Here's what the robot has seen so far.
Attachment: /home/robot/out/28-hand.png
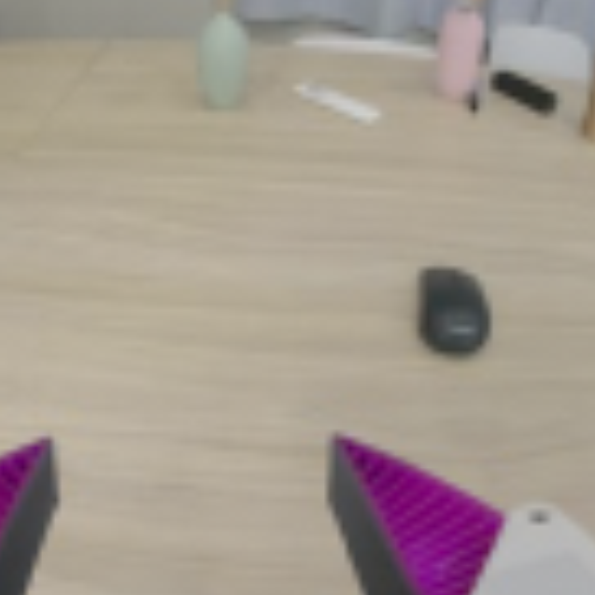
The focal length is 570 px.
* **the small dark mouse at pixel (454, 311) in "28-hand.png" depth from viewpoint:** 0.455 metres
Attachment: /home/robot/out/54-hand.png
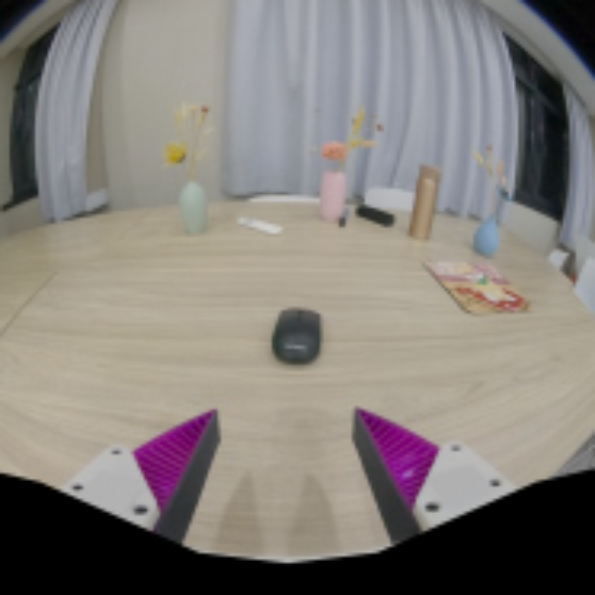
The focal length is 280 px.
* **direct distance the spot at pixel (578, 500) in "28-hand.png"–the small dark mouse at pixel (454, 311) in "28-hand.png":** 0.186 metres
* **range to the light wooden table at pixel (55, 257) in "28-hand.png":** 0.500 metres
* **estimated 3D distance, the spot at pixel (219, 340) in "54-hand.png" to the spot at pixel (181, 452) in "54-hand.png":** 0.260 metres
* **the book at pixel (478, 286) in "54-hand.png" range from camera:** 0.529 metres
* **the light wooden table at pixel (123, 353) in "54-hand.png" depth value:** 0.317 metres
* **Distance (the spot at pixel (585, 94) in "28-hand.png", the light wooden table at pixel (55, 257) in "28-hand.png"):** 1.031 metres
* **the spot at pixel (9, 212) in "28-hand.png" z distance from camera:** 0.543 metres
